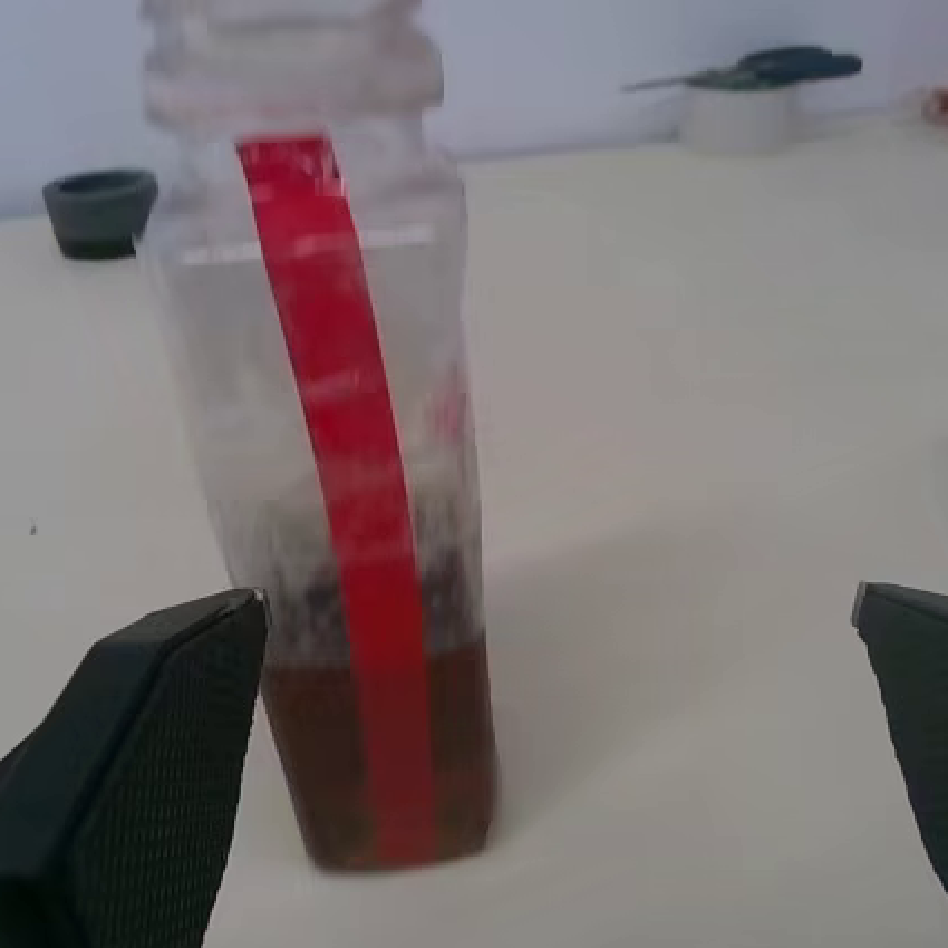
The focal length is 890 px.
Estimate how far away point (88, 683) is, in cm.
7.2
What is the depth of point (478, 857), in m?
0.181
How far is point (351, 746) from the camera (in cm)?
16.1
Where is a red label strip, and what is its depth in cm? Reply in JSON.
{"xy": [306, 233], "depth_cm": 11.8}
